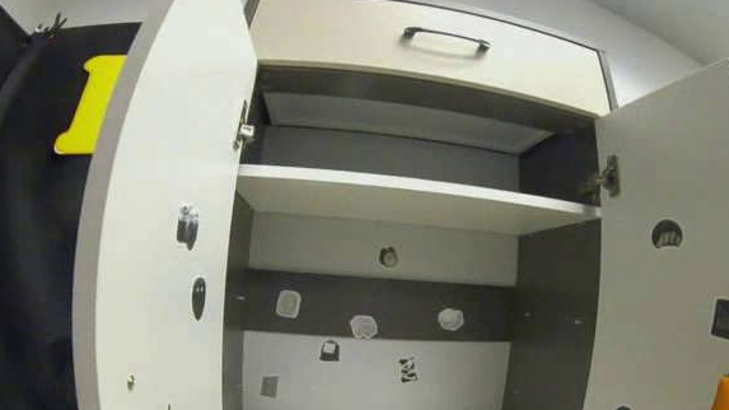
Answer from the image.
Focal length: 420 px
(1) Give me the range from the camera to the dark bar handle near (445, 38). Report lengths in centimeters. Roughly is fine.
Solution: 19
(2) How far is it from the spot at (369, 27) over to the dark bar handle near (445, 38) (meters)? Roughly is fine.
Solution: 0.04
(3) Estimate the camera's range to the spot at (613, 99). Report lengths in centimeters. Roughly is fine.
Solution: 19
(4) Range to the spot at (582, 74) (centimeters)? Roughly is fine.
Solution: 19
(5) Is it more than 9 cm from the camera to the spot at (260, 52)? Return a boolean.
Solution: true
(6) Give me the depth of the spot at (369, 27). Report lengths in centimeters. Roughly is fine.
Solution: 19
